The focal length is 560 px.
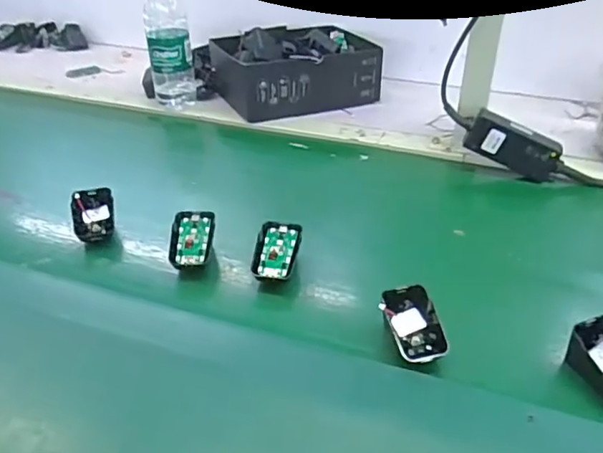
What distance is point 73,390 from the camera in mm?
453

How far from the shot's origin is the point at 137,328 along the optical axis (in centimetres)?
50.8

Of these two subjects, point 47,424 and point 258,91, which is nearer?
point 47,424

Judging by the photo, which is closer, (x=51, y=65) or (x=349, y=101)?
(x=349, y=101)

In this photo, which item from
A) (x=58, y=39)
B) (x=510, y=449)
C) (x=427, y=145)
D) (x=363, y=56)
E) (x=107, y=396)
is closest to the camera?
(x=510, y=449)

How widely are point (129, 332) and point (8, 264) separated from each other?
0.19 m

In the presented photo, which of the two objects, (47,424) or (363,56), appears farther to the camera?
(363,56)

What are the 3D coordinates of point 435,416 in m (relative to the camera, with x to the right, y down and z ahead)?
(0.102, 0.144, 0.429)

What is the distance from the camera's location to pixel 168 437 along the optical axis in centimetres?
42.3

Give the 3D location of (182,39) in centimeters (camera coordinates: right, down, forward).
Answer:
(-18.6, -29.1, 87.8)

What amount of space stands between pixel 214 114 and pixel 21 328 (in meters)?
0.52

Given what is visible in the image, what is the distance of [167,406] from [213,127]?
0.60m

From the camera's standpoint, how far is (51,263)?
60.6 cm

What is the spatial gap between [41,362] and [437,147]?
0.58 metres

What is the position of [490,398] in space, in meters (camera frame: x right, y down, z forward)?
(0.148, 0.134, 0.442)

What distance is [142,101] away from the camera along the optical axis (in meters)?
0.97

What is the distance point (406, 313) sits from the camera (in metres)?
0.51

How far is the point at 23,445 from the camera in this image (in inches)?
16.44

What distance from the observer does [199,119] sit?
94.0cm

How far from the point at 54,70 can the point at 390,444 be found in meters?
1.00

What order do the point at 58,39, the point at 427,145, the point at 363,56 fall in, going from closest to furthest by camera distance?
the point at 427,145
the point at 363,56
the point at 58,39

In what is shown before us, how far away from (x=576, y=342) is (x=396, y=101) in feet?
1.91

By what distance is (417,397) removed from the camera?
1.453ft
